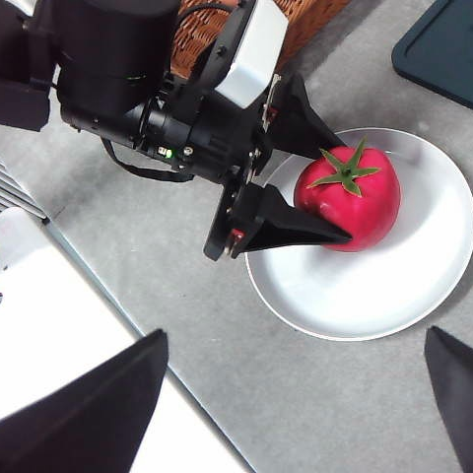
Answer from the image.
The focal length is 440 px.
From fingertips to the plate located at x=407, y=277, what's the distance?
=> 22.9 centimeters, roughly.
How far must the arm move sideways so the gripper is aligned with the tomato?
=> It comes to 3.6 centimeters to the right.
How far in front of the end effector tip, along its axis, is the tomato?
=> 18.7 centimeters ahead.
